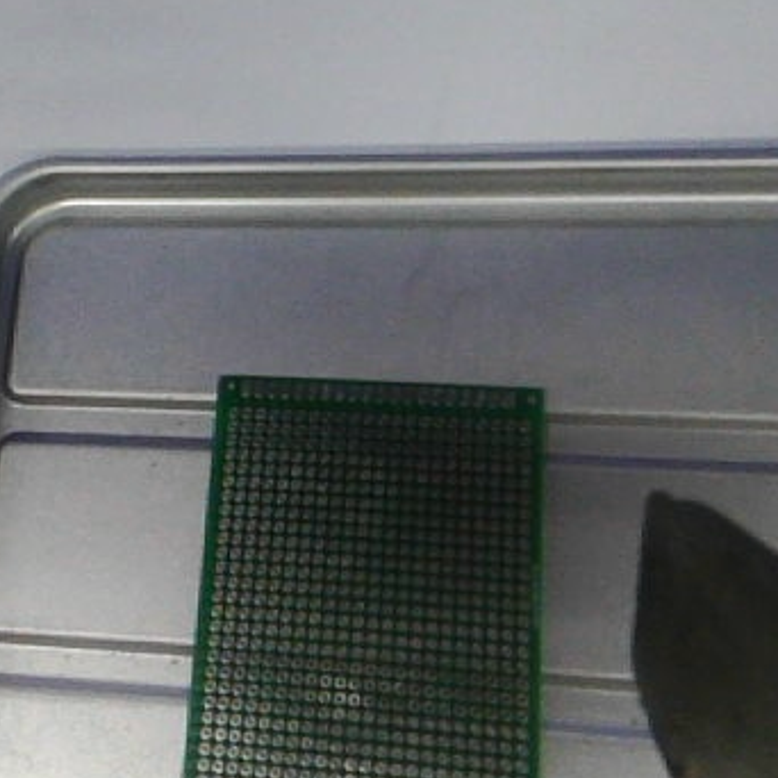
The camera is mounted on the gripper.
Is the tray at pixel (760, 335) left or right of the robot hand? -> right
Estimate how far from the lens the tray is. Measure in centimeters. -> 20.2
